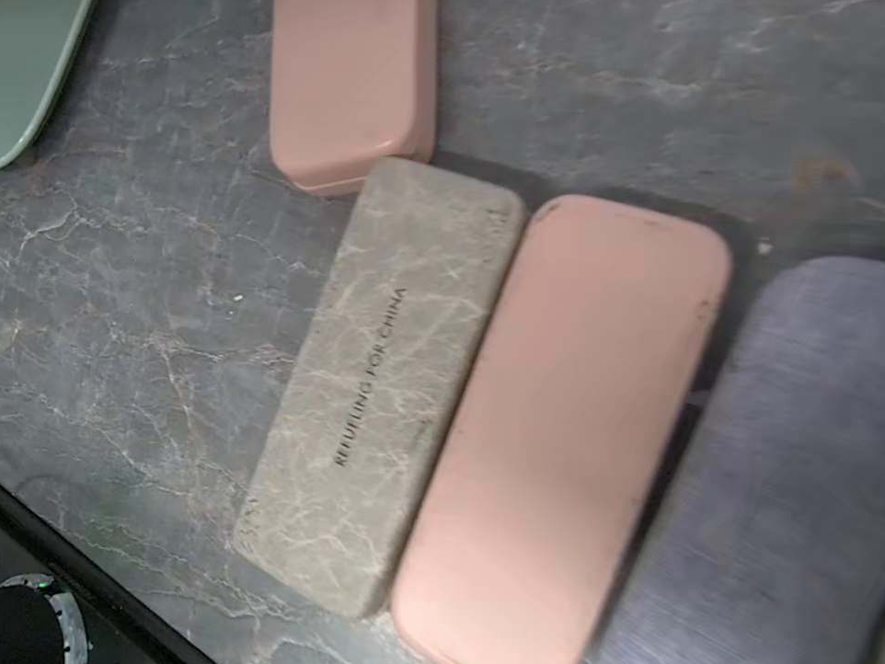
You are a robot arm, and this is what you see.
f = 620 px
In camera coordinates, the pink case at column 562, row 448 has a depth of 208 mm.
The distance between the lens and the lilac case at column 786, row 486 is 174 mm.
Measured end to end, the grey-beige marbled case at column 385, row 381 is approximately 158 mm.
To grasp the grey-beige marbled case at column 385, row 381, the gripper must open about 65 mm.
